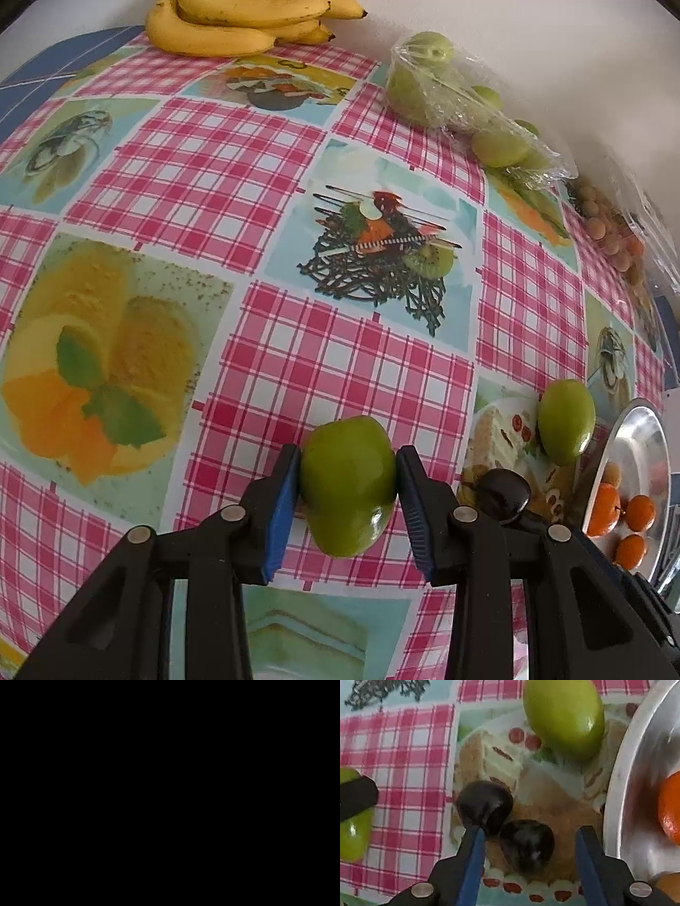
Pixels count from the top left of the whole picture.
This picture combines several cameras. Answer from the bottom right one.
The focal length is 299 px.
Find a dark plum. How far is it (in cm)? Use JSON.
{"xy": [527, 845], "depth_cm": 13.0}
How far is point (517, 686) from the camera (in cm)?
18.4
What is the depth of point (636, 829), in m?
0.13
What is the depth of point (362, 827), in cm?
14.8
